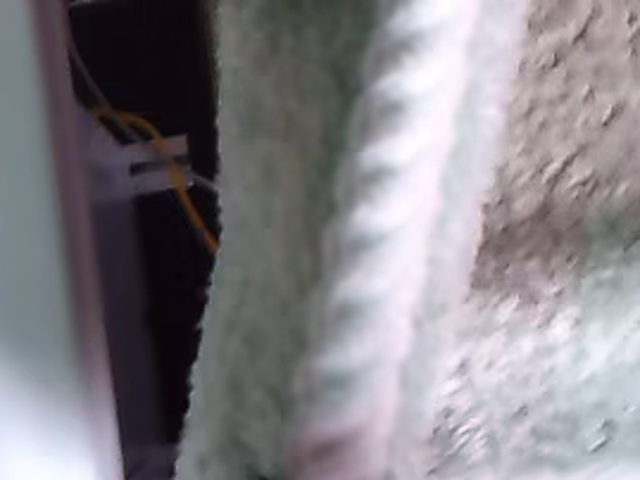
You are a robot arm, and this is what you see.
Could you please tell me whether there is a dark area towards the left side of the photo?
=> Yes, there is.
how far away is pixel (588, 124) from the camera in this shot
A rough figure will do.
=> Seen from the camera, pixel (588, 124) lies at a depth of 19 centimetres.
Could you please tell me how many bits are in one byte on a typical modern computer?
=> Eight bits
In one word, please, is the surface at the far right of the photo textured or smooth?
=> Textured
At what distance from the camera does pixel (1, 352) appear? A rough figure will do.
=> Pixel (1, 352) lies at roughly 21 centimetres from the camera.
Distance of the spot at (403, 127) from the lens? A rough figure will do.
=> From the lens, the spot at (403, 127) is about 10 centimetres away.
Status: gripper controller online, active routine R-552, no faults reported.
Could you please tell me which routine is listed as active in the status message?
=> R-552
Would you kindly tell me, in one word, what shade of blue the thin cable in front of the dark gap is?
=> Orange
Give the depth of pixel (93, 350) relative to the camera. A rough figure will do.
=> The distance from the camera to pixel (93, 350) is 21 centimetres.
